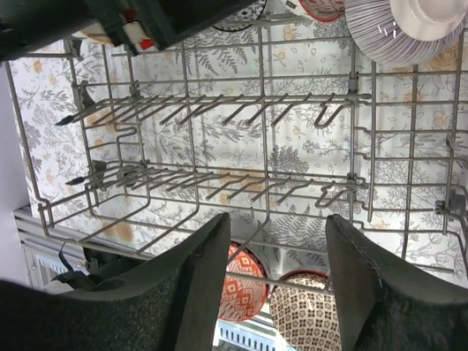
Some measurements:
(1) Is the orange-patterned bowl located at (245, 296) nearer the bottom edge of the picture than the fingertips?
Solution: Yes
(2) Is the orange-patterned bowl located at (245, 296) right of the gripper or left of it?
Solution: Left
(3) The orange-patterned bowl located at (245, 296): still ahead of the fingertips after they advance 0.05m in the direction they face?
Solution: Yes
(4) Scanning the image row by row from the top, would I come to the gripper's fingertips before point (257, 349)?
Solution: Yes
